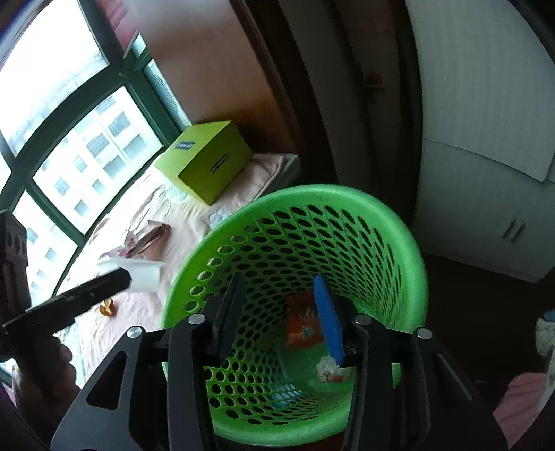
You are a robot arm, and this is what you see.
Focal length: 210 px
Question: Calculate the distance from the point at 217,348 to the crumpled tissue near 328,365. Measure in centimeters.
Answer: They're about 28.7 centimeters apart.

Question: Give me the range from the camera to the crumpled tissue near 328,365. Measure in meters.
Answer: Roughly 0.271 meters from the viewpoint.

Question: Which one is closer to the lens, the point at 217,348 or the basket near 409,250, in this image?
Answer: The point at 217,348 is nearer the lens.

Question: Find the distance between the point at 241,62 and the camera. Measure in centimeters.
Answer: Maybe 26.0 centimeters.

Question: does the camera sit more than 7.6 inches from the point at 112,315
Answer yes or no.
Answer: Yes

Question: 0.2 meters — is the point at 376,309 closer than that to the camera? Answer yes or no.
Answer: No

